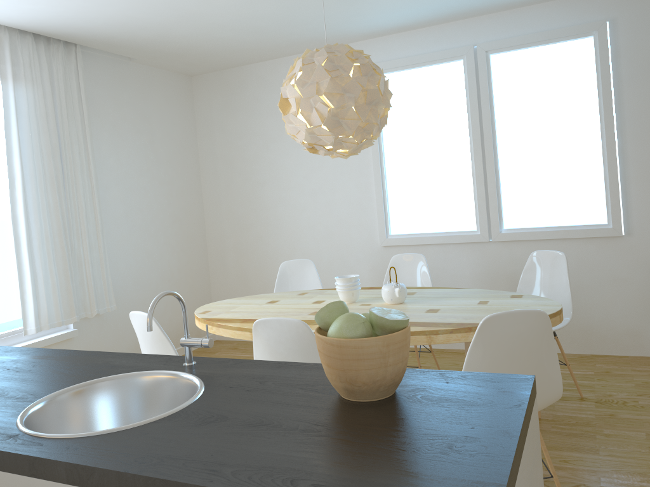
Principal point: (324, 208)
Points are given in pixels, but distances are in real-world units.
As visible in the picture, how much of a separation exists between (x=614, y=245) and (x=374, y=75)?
243 centimetres

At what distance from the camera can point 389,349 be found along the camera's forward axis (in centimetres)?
112

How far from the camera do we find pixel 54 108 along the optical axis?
13.6ft

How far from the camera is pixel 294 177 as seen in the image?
527cm

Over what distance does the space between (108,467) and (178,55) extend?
14.4 feet

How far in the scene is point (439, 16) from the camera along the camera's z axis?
4.39 metres

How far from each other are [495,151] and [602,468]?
2487 mm

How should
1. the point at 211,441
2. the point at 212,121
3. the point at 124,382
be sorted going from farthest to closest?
the point at 212,121
the point at 124,382
the point at 211,441

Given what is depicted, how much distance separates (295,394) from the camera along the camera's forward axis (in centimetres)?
123

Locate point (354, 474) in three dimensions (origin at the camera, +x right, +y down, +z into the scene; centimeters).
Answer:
(4, 41, 86)

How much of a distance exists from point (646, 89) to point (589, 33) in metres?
0.57

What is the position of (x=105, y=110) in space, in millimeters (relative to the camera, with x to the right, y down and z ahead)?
(-1816, -805, 4639)

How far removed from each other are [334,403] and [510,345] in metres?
1.14

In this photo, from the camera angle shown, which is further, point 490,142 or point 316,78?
point 490,142

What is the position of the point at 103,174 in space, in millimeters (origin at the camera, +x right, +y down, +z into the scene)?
(-1807, -272, 4575)

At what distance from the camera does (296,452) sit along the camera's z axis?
3.11ft

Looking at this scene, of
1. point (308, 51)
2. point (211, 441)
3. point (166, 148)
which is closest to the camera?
point (211, 441)

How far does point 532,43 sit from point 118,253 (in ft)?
12.2

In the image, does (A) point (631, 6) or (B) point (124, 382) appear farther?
(A) point (631, 6)

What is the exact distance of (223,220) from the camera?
18.5 feet

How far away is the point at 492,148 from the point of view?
175 inches

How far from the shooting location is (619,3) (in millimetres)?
4070
